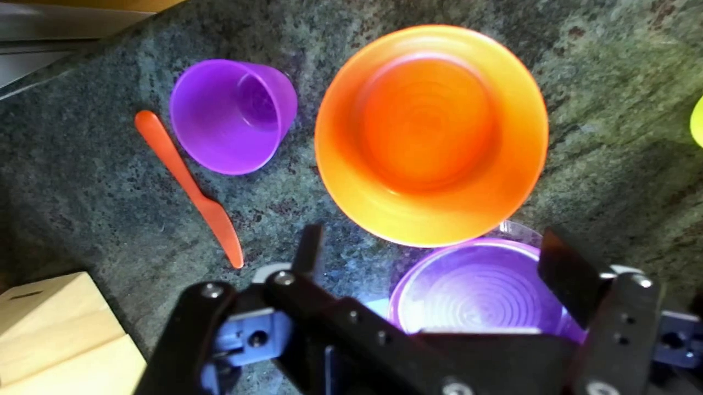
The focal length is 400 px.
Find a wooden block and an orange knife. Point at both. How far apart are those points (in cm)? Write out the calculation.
Wooden block: at (66, 340), depth ≈ 39.6 cm
Orange knife: at (195, 192), depth ≈ 38.5 cm
Offset in the image plane ≈ 19.6 cm
Depth offset = 39.6 - 38.5 = 1.1 cm
Straight-line distance = √(offset in the image plane² + depth offset²) = √(19.6² + 1.1²) = 19.6 cm
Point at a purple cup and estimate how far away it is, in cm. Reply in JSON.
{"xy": [230, 117], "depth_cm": 33.4}
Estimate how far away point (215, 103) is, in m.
0.314
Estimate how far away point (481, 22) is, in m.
0.303
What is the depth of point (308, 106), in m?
0.344
